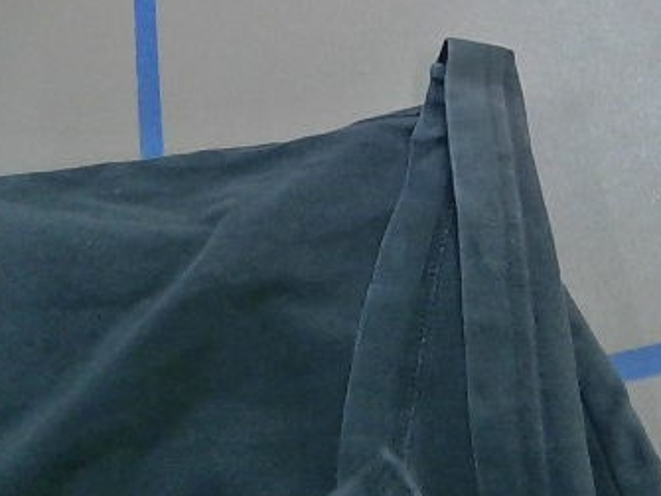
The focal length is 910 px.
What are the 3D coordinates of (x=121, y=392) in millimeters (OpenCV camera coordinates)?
(-69, 47, 313)

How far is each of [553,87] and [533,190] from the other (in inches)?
2.19

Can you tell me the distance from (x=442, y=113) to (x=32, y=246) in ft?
0.53

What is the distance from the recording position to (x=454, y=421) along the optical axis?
27.9cm

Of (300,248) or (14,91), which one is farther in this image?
(14,91)

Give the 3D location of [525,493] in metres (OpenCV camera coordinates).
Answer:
(0.056, 0.069, 0.263)

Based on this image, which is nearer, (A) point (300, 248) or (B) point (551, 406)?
(B) point (551, 406)

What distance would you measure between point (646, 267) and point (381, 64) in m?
0.13

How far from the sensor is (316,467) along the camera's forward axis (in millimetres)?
295

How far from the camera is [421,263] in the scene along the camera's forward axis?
12.02 inches

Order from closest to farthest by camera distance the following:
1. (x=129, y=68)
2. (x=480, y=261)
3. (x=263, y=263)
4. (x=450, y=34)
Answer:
(x=480, y=261)
(x=263, y=263)
(x=450, y=34)
(x=129, y=68)

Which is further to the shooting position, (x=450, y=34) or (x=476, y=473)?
(x=450, y=34)

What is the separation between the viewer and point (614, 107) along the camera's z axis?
331 mm

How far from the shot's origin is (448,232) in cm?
30.7

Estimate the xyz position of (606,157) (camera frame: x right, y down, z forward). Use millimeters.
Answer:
(100, -33, 324)

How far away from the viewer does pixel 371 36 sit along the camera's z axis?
0.37 metres

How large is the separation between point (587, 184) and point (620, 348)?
61 mm

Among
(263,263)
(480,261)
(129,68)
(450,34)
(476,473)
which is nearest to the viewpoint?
(476,473)

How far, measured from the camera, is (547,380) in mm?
274

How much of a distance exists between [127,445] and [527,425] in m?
0.13

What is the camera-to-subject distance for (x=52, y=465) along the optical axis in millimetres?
310

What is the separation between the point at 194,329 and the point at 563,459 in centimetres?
12.8

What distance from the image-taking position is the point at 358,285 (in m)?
0.32
